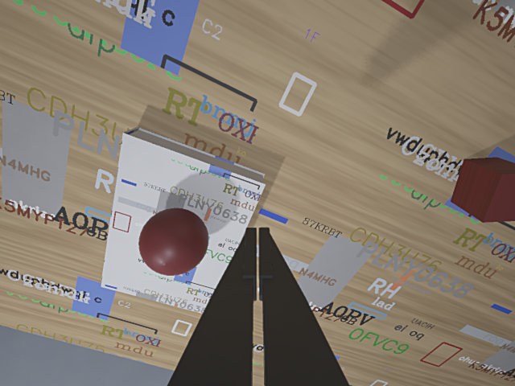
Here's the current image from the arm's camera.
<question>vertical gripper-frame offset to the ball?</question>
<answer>Down 2.9 centimetres</answer>
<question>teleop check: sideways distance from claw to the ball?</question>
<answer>Left 6.3 centimetres</answer>
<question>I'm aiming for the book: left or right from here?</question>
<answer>Left</answer>
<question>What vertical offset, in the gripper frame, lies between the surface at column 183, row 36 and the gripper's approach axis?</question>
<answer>Up 11.1 centimetres</answer>
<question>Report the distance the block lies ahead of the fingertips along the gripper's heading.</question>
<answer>Roughly 7.7 centimetres</answer>
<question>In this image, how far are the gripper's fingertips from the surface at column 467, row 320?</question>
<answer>Roughly 37.5 centimetres</answer>
